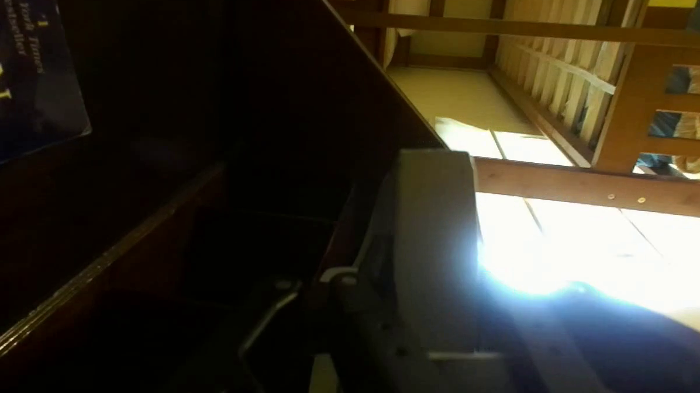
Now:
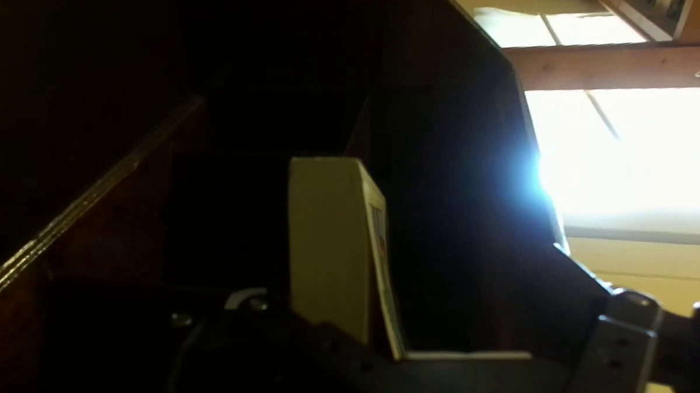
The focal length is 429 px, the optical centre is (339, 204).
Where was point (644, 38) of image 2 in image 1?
[570, 162]
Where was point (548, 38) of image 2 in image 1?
[496, 151]
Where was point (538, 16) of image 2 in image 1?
[488, 131]
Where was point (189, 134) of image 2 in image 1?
[211, 191]
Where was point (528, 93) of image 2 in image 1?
[478, 194]
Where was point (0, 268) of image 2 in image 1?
[82, 272]
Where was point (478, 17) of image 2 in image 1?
[437, 126]
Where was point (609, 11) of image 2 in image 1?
[544, 136]
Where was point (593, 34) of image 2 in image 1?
[532, 152]
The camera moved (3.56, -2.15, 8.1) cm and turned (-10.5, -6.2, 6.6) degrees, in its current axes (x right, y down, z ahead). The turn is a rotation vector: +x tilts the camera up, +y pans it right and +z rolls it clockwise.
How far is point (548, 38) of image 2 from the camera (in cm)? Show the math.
Match in image 1: (496, 151)
Lens distortion: small
Corrected for the turn = (496, 151) rotated by (10.5, 6.2, -6.6) degrees = (547, 41)
Shift in y = 41 - 38 = 3 px, too small to triangulate
Depth: about 111.6 cm
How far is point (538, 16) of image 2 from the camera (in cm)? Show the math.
Match in image 1: (488, 131)
Lens distortion: small
Corrected for the turn = (488, 131) rotated by (10.5, 6.2, -6.6) degrees = (537, 19)
Shift in y = 19 - 16 = 3 px, too small to triangulate
Depth: about 130.9 cm
